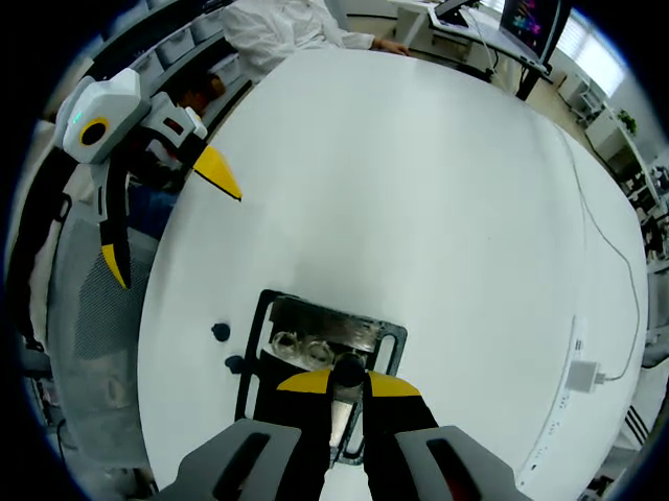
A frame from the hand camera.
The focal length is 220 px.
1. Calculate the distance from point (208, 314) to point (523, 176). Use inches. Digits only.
17.1
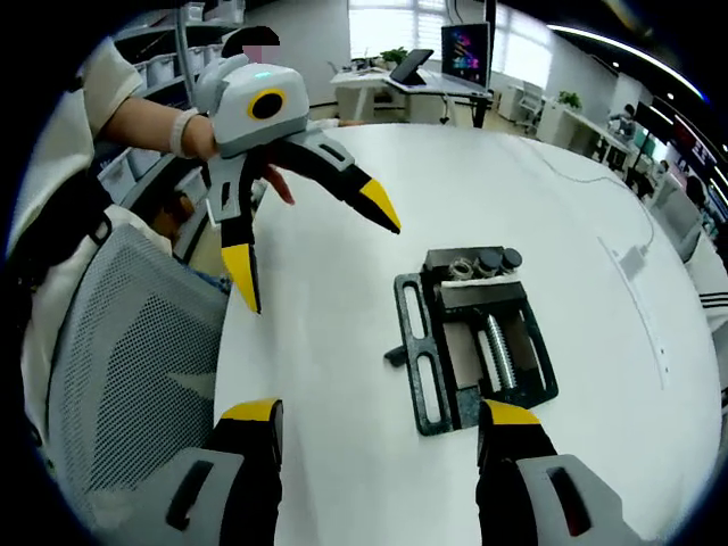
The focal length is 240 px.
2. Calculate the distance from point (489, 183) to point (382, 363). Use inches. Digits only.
13.7
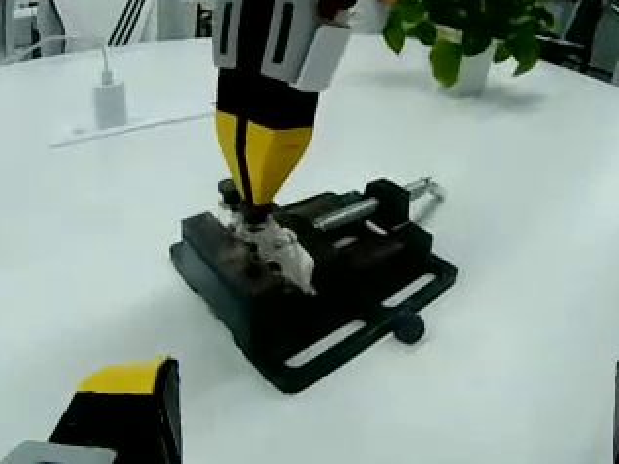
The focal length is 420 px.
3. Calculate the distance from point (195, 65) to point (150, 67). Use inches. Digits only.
3.7
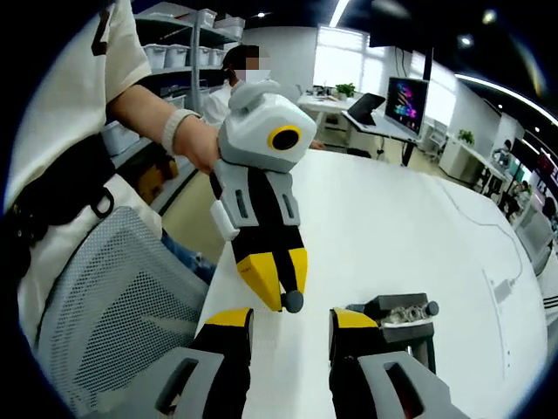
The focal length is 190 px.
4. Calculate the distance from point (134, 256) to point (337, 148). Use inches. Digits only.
113.5
